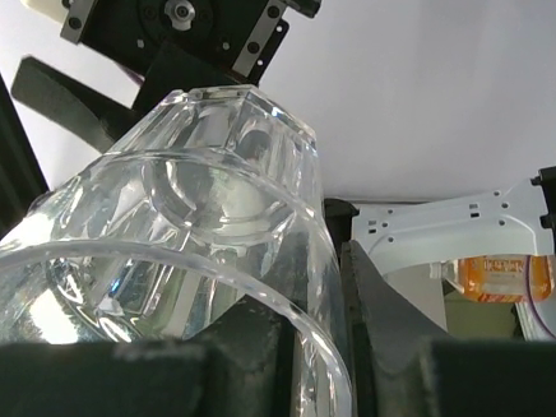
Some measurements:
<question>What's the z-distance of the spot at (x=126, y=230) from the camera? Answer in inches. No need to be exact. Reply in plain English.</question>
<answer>4 inches.</answer>
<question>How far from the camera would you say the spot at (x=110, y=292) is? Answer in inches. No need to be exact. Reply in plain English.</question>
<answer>The camera is 5 inches from the spot at (x=110, y=292).</answer>
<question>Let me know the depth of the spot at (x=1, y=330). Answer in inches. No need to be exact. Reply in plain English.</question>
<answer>Approximately 4 inches.</answer>
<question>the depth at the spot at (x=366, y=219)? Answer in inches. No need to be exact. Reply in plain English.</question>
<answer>About 21 inches.</answer>
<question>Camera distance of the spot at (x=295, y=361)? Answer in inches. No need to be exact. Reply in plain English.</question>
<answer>About 3 inches.</answer>
